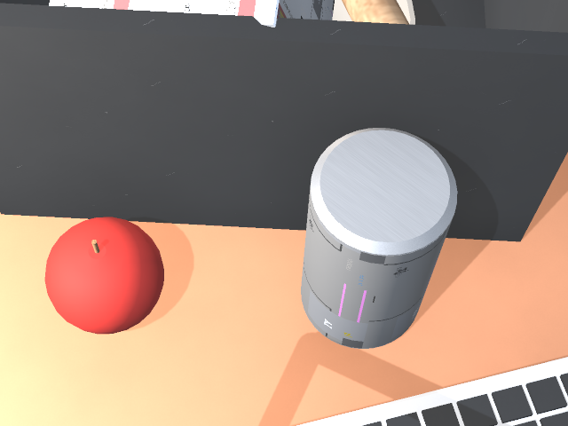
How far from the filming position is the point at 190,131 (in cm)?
46.6

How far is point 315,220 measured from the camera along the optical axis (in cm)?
42.8

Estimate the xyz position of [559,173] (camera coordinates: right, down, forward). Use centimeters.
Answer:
(16.5, -2.4, 57.3)

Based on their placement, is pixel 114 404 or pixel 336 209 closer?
pixel 336 209

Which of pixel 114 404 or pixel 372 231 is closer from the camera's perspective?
pixel 372 231

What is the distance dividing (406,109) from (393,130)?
12 mm

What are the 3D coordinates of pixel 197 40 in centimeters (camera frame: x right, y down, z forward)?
(-3.7, -7.3, 40.5)

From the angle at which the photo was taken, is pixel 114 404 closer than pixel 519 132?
No

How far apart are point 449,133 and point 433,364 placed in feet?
0.433

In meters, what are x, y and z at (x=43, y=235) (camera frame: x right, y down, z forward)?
(-0.138, 0.013, 0.546)

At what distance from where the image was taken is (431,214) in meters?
0.418

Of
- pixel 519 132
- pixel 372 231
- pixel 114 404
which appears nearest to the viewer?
pixel 372 231

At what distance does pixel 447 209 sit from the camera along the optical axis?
0.421 m

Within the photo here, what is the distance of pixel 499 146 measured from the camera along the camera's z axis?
0.465m

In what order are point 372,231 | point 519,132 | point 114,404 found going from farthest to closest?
point 114,404 → point 519,132 → point 372,231

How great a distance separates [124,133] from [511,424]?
24.3 centimetres

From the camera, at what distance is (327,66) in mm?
416

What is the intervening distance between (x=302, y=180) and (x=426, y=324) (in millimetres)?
106

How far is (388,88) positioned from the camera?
1.403 feet

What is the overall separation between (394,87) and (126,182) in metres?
0.164

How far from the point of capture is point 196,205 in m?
0.531

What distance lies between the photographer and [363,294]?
17.74 inches

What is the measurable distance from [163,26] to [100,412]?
0.210 meters
